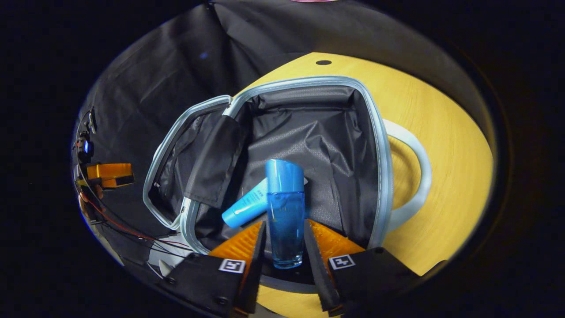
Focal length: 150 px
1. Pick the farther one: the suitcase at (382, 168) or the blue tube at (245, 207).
Probably the blue tube.
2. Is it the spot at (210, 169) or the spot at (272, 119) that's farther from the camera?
It's the spot at (272, 119).
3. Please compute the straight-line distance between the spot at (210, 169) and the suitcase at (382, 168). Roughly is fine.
Roughly 19cm in a straight line.
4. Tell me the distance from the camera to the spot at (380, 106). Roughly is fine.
21cm or so.
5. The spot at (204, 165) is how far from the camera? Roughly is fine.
I'd say 16cm.
